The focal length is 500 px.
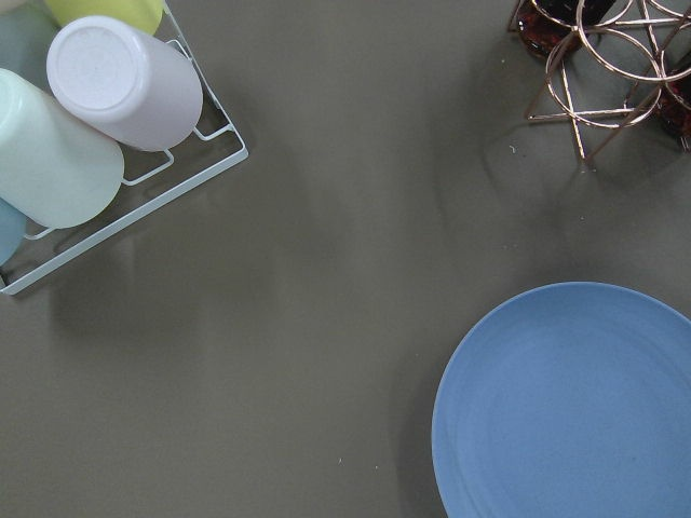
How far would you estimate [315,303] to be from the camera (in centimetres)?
38.9

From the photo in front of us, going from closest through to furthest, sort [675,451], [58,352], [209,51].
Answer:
[675,451]
[58,352]
[209,51]

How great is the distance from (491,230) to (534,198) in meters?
0.046

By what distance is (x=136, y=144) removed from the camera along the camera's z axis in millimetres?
316

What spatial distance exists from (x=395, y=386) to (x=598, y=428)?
0.147 metres

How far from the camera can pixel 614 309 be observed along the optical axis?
14.43 inches

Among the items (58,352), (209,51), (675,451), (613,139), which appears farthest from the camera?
(209,51)

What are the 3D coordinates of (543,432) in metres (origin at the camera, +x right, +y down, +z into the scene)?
(0.141, 0.122, 0.359)

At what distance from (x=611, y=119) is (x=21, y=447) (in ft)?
1.752

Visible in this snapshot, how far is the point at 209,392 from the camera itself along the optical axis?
1.230ft

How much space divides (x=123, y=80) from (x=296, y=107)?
18.6 centimetres

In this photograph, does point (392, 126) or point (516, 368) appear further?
point (392, 126)

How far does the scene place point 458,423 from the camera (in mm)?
358

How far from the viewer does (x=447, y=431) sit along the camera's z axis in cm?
35.5

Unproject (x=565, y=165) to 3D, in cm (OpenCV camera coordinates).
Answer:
(18.0, -7.9, 41.3)

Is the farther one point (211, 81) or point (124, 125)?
point (211, 81)

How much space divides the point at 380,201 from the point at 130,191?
8.13 inches

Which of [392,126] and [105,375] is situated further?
[392,126]

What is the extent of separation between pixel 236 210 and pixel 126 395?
0.164 meters

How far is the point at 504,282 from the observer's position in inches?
15.37

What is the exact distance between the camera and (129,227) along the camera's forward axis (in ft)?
1.344

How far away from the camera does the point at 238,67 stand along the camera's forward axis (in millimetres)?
443

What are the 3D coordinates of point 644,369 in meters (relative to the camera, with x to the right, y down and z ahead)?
(0.217, 0.079, 0.365)
